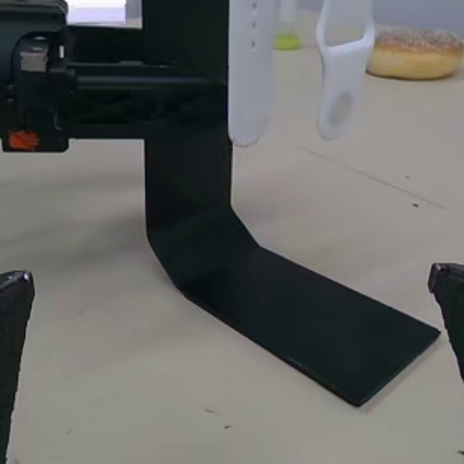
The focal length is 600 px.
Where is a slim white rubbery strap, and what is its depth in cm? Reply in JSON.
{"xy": [244, 46], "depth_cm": 21.5}
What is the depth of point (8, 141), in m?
0.252
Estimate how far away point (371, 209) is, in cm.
33.0
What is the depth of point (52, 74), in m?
0.232
